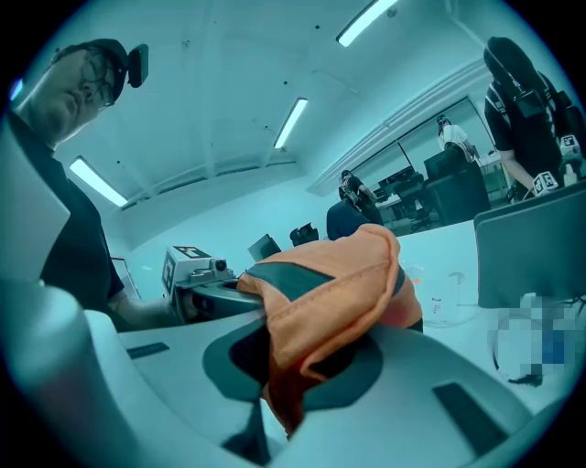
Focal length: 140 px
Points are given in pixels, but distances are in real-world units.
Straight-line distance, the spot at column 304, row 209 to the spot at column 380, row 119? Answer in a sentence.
That's roughly 8.6 ft.
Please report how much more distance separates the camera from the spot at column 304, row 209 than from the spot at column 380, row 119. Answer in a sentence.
I'd say 5.7 ft.
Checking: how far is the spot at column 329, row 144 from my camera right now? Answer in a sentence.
The camera is 9.6 ft from the spot at column 329, row 144.
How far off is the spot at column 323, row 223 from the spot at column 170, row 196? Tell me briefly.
Roughly 12.7 ft.
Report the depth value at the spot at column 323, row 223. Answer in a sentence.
It's 12.1 ft away.
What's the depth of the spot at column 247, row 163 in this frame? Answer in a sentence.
The camera is 10.8 ft from the spot at column 247, row 163.
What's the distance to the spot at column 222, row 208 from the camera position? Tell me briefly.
9.4 ft from the camera.
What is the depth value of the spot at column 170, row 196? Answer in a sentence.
It's roughly 8.2 ft from the lens.
